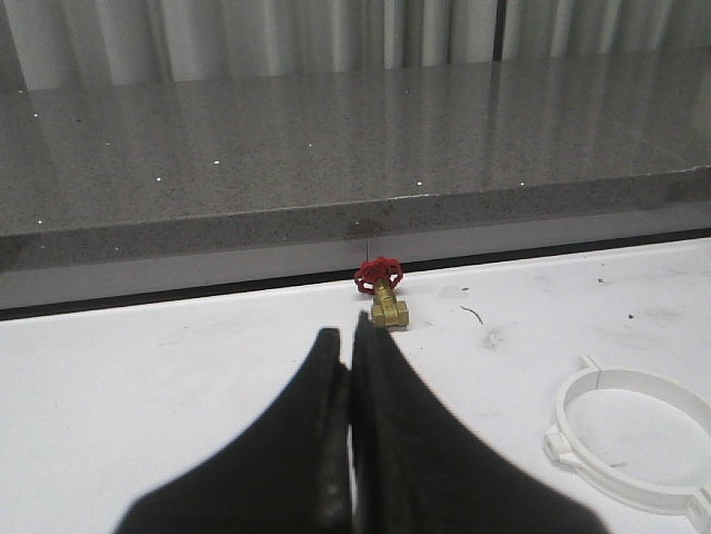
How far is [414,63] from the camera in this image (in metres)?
1.16

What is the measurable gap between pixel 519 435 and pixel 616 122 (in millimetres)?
533

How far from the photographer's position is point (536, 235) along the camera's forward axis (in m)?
0.64

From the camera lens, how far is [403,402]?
8.8cm

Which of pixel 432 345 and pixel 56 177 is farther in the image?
pixel 56 177

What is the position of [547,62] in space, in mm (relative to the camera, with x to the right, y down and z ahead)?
(397, -374, 1144)

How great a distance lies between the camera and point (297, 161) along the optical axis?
0.68m

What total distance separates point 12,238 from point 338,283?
12.82 inches

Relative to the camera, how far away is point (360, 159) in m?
0.68

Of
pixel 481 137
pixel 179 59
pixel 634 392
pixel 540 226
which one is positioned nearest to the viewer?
pixel 634 392

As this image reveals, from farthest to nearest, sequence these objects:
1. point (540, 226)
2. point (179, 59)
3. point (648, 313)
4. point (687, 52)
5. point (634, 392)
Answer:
point (687, 52), point (179, 59), point (540, 226), point (648, 313), point (634, 392)

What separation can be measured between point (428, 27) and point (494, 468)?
114.0 centimetres

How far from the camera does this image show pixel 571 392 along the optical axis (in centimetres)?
44.5

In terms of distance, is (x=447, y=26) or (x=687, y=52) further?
(x=687, y=52)

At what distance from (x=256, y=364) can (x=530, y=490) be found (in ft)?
1.49

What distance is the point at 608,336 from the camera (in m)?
0.52

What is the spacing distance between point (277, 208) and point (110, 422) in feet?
0.81

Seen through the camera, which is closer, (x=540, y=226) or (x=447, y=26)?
(x=540, y=226)

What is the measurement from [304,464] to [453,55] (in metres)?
1.19

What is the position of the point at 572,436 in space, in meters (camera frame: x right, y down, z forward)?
(0.156, 0.140, 0.395)

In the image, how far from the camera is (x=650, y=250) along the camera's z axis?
0.65m

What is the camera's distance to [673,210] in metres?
0.65

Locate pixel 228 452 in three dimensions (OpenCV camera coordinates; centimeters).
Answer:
(-1.7, 2.8, 7.2)
